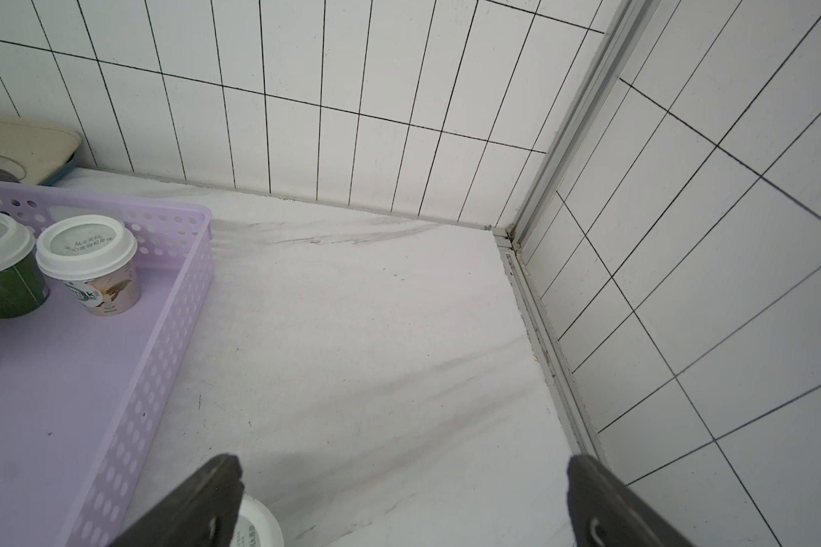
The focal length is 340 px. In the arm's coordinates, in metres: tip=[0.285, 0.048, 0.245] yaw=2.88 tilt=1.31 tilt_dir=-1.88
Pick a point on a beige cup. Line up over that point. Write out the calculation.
Beige cup: at (91, 287)
Spot straight below the gripper: below the picture
Gap right in the picture ≈ -0.268 m
Gap up in the picture ≈ 0.193 m
Picture right, in the arm's axes = (cos(yaw), sin(yaw)) = (cos(2.88), sin(2.88)) = (-0.966, 0.259)
Picture up, in the arm's axes = (-sin(yaw), cos(yaw)) = (-0.259, -0.966)
Move = gap right × picture right + gap up × picture up = -0.268 × (-0.966, 0.259) + 0.193 × (-0.259, -0.966) = (0.209, -0.256) m
New position = tip + move = (0.285, 0.048) + (0.209, -0.256) = (0.494, -0.208) m
Distance to move = √(0.209² + (-0.256)²) = 0.330 m
Lined up already (within 0.02 m)? 0.330 ≥ 0.02, so no
